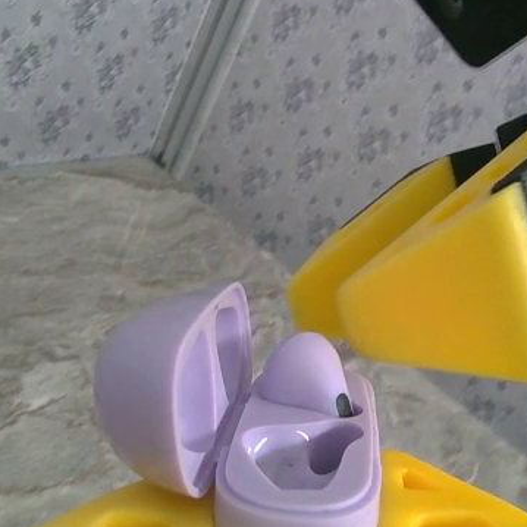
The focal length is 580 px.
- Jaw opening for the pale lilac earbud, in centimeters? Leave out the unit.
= 1.2
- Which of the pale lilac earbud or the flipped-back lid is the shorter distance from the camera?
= flipped-back lid
